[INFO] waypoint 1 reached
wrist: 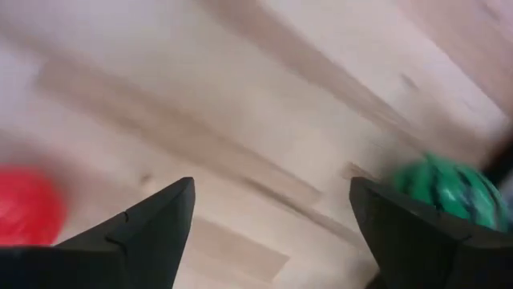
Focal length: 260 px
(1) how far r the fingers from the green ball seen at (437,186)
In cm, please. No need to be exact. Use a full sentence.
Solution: The straight-line distance between the gripper tips and the green ball seen at (437,186) is 10 centimeters.
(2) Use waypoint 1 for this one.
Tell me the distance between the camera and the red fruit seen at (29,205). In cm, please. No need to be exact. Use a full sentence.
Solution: From where the picture was taken, the red fruit seen at (29,205) is about 13 centimeters away.
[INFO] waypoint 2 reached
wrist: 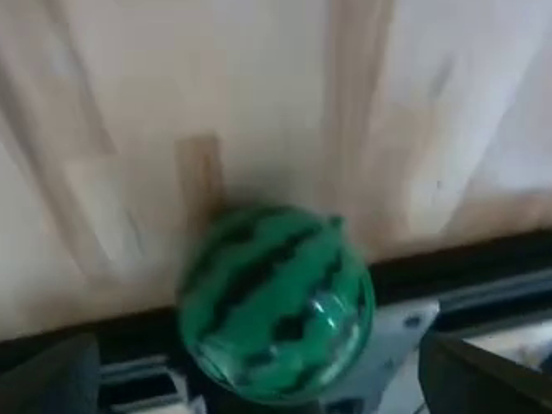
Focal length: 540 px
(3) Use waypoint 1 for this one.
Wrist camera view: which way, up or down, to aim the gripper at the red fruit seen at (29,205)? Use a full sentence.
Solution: To face the red fruit seen at (29,205) head-on, the arm should shift in its camera frame down.
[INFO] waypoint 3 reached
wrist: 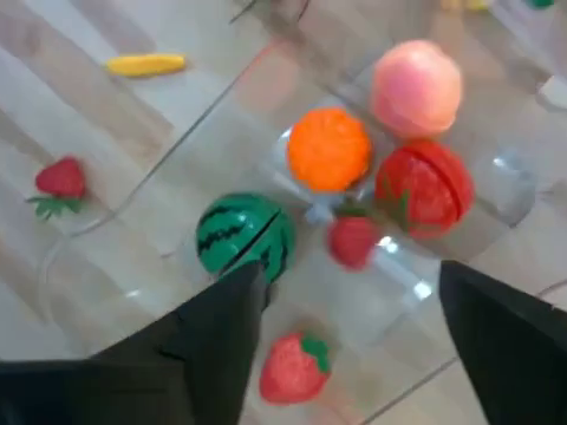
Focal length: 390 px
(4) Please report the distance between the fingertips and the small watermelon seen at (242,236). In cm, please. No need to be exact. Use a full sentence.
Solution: Measured from the fingertips, the small watermelon seen at (242,236) is 12 centimeters away.
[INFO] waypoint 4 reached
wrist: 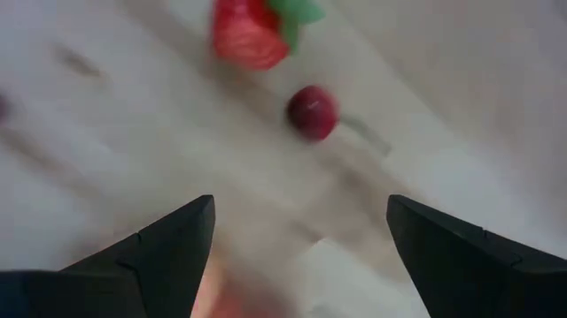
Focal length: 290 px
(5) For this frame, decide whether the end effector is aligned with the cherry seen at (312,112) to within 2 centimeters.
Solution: No.
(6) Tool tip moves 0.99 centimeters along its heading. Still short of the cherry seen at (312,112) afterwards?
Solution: Yes.
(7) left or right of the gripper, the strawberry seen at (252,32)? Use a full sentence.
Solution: Horizontally, the strawberry seen at (252,32) is offset from the gripper to the left.
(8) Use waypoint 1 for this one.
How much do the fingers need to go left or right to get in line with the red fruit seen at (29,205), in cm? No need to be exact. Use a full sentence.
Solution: Measured left/right from the fingertips, the red fruit seen at (29,205) sits 12 centimeters to the left.
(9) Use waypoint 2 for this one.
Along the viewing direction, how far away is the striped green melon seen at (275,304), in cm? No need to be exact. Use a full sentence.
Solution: The image puts the striped green melon seen at (275,304) at a depth of 14 centimeters.
